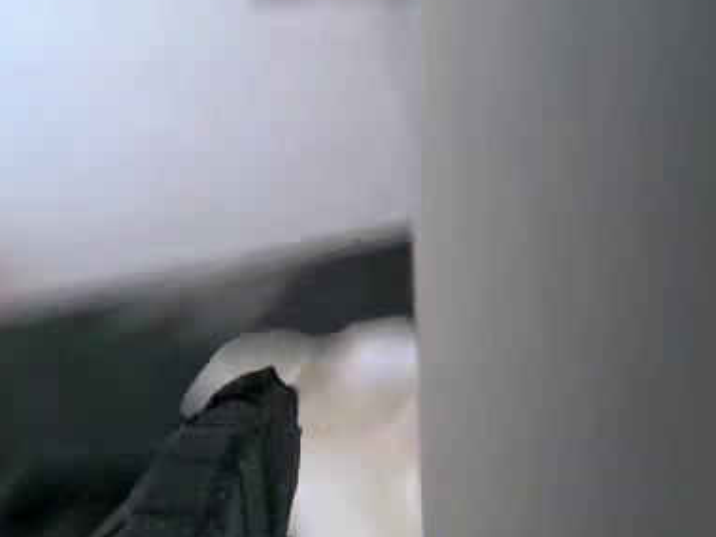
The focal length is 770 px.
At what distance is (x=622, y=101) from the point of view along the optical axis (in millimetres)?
38

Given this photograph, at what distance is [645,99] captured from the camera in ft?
0.123

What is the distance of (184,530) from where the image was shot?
0.067 meters

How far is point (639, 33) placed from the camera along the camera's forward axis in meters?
0.037

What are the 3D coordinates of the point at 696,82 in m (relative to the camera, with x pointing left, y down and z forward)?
(-0.016, -0.009, 0.037)

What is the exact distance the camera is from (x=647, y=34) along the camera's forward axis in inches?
1.44

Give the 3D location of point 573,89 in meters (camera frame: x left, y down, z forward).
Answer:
(-0.011, -0.009, 0.039)

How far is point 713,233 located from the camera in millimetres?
39

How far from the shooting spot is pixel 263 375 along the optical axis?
0.105 metres

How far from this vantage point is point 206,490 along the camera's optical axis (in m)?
0.072

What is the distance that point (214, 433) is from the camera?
3.30 inches
